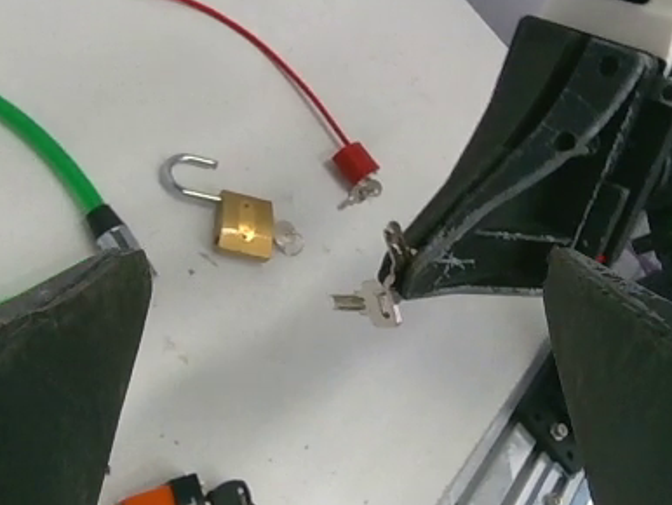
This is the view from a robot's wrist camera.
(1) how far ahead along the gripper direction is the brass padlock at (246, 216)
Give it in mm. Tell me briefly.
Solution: 207 millimeters ahead.
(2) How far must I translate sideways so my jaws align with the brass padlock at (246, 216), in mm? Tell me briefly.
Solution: Approximately 71 millimeters left.
